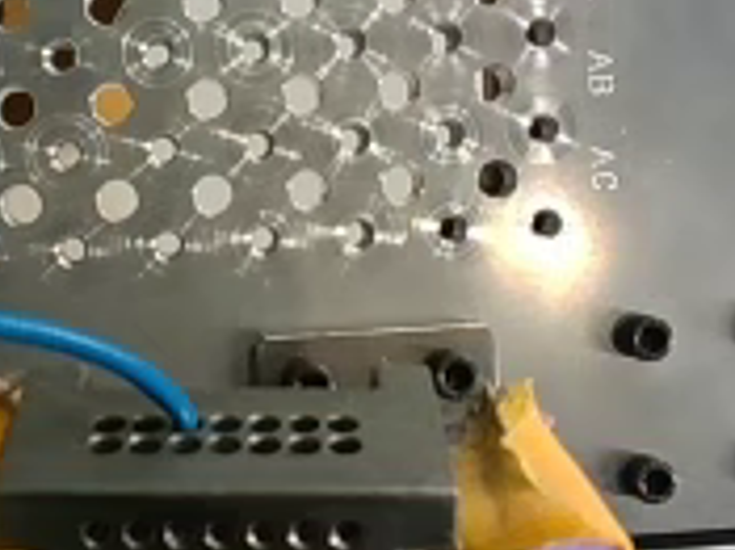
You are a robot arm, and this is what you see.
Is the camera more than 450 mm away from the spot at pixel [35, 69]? No
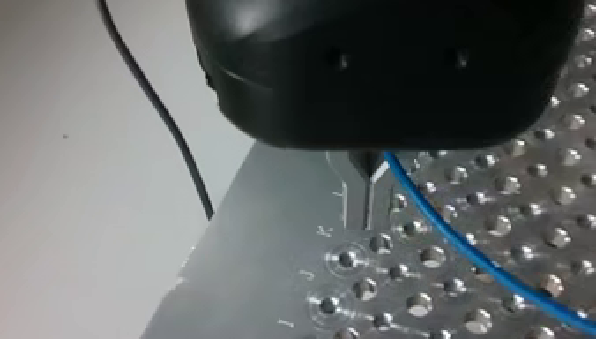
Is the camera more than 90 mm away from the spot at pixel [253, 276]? Yes
